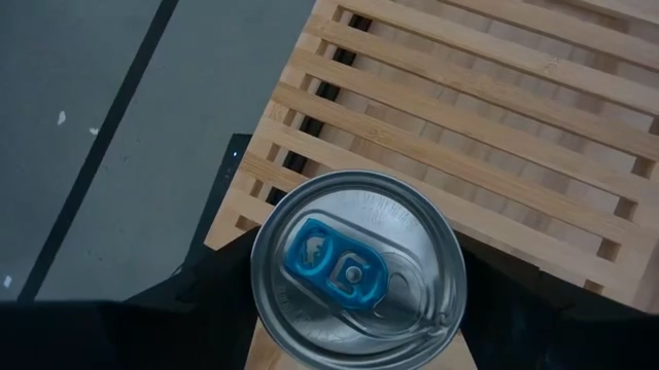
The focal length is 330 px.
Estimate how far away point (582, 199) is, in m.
0.200
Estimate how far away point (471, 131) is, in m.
0.210
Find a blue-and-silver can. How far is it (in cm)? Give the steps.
Pixel: (360, 279)
Edge pixels: (251, 269), (464, 269)
Size in pixels = 464 - 251 = 213 px
Real size ~ 5.2 cm
Distance from the camera = focal length * real size / size in pixels = 330 * 5.2 / 213 = 8.1 cm
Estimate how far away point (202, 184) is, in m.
1.227
